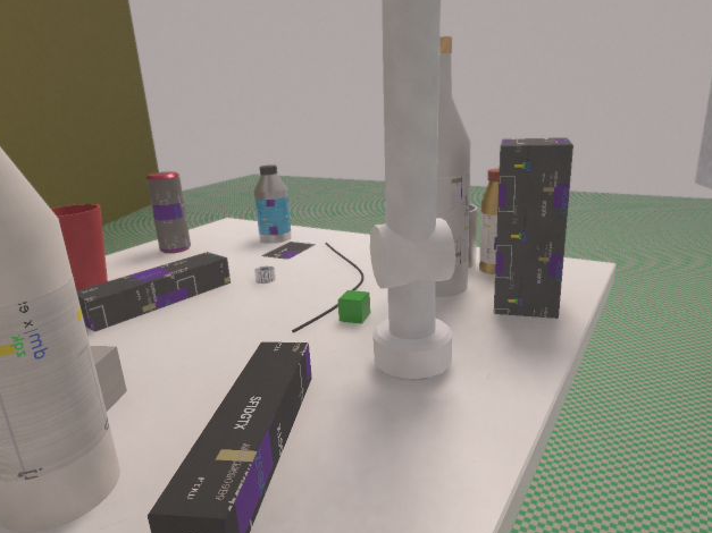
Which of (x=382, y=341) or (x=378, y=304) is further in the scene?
(x=378, y=304)

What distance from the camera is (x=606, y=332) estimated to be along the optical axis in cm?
209.8

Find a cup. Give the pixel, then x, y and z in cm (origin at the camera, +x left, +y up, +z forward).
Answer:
(83, 243), at (37.7, 3.2, 70.8)

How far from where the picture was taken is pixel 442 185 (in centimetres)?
59.6

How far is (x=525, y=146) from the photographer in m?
0.52

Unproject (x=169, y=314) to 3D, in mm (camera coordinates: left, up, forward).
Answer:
(230, -60, 634)

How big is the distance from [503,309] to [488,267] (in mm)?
136

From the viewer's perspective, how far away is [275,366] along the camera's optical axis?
0.42m

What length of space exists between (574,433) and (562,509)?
315 mm

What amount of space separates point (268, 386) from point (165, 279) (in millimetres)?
317

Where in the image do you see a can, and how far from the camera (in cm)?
(168, 211), 85.7 cm

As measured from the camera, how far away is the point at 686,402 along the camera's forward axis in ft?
5.36

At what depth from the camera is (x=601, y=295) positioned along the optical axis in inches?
24.59

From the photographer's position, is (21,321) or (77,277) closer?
(21,321)

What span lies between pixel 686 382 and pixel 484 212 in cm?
147.9

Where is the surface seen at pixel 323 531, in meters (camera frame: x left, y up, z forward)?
(0.020, -0.160, 0.311)

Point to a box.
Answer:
[151,289]

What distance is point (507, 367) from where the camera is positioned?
47.6 centimetres

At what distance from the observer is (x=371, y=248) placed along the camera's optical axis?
0.47 m

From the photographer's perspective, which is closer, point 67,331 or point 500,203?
point 67,331
